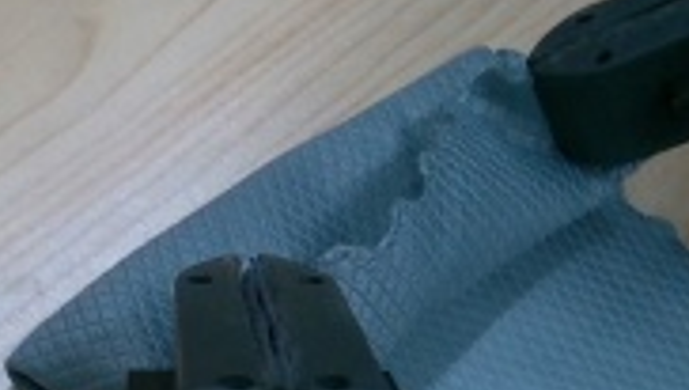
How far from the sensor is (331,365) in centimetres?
8.3

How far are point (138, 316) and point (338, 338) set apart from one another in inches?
1.29

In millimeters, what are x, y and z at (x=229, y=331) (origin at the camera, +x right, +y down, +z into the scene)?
(-13, 15, 89)

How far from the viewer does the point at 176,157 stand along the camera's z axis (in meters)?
0.165

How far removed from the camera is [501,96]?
15.2cm

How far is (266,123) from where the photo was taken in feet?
0.580

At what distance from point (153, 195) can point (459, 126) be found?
57 millimetres

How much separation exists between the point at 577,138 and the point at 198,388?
9.4cm

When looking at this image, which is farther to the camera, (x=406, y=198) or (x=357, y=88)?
(x=357, y=88)

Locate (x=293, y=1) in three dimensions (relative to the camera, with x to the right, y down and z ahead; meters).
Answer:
(-0.013, -0.045, 0.202)

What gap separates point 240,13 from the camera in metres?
0.195

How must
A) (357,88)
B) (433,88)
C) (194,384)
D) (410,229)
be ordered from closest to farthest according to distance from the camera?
(194,384) < (410,229) < (433,88) < (357,88)

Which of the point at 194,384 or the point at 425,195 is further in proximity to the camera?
the point at 425,195

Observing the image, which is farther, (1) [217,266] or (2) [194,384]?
(1) [217,266]

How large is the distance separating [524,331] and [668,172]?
0.206ft

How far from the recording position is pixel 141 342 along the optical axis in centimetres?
10.4

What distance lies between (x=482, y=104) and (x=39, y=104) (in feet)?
0.281

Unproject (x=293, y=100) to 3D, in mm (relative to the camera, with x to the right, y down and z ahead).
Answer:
(-12, -20, 183)

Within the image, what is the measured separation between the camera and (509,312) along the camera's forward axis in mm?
162

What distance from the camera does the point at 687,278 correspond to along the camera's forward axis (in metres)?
0.181

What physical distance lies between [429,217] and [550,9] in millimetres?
109

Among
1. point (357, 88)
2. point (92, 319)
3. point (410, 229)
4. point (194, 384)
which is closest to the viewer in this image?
point (194, 384)

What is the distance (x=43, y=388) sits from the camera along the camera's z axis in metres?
0.117
